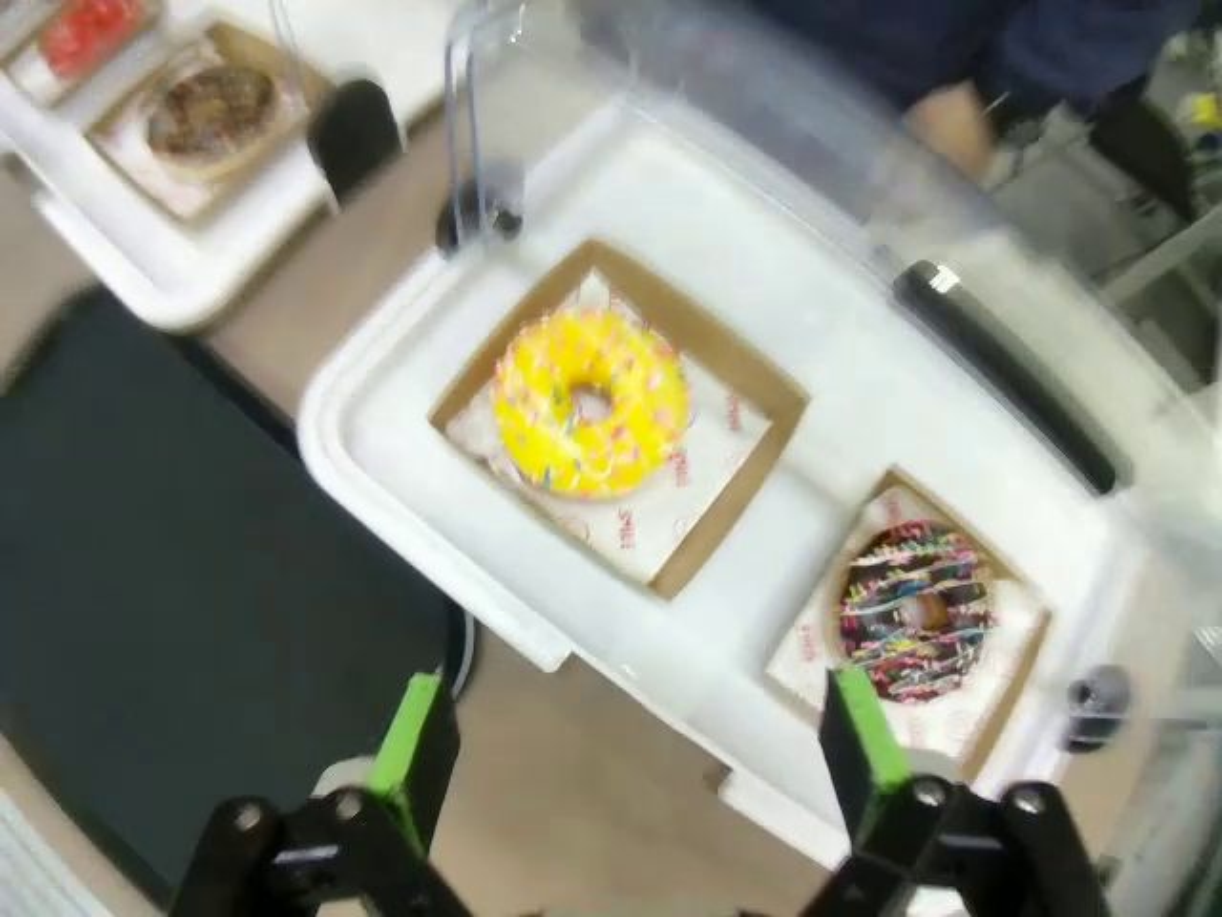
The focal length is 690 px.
Determine whether the yellow donut is wider than 4 centimeters. True or false? true
camera to the brown cardboard holder seen at (745, 371) distance pls
In centimeters, please. 34.6 centimeters
